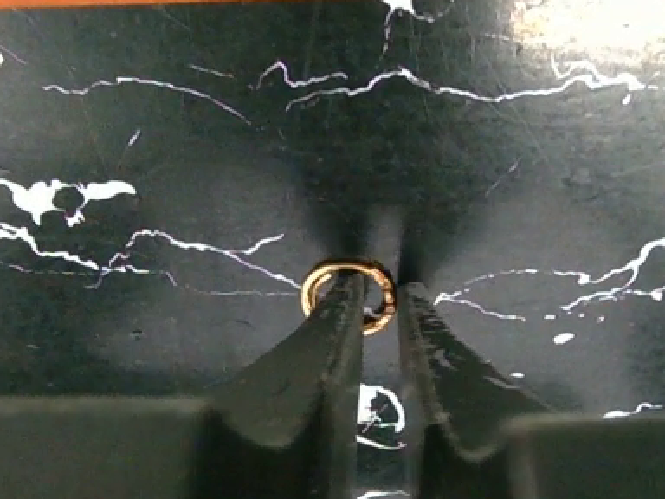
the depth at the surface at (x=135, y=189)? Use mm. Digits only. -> 143
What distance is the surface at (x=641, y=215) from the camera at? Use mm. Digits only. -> 134
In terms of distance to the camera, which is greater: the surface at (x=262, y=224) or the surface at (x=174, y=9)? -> surface at (x=262, y=224)
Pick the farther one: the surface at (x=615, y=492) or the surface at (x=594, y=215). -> surface at (x=594, y=215)
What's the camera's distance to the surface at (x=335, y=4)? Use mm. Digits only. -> 116
